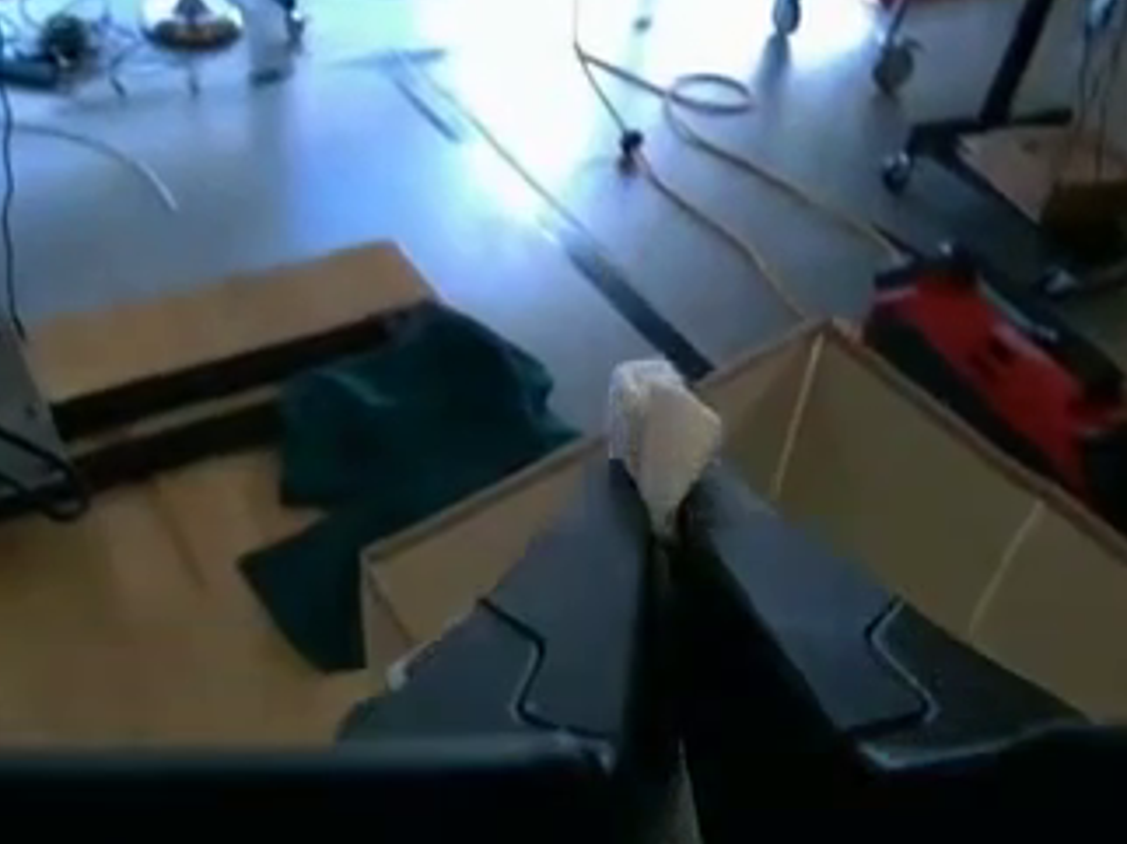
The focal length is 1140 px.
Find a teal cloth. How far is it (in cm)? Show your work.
Pixel: (418, 422)
Endpoints: (259, 594), (496, 337)
Size in the image = sqrt((496 - 259)**2 + (594 - 337)**2) = 350 px
Physical size ~ 23.0 cm
Depth = focal length * physical size / size in the image = 1140 * 23.0 / 350 = 74.9 cm
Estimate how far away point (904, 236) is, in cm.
272.6
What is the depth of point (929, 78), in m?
3.439
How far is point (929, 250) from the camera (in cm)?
267.1
